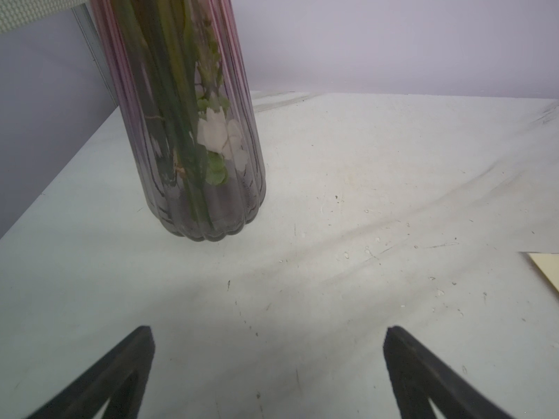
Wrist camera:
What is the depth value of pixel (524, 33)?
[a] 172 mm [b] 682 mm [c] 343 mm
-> [c]
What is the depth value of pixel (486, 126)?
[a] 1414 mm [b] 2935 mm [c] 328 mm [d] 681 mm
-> [c]
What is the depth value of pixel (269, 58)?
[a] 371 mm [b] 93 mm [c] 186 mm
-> [a]
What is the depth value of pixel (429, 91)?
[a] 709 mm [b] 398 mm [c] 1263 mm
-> [b]
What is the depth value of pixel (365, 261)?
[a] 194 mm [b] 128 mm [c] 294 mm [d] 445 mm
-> [a]
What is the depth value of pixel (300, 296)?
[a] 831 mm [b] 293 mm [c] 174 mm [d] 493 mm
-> [c]
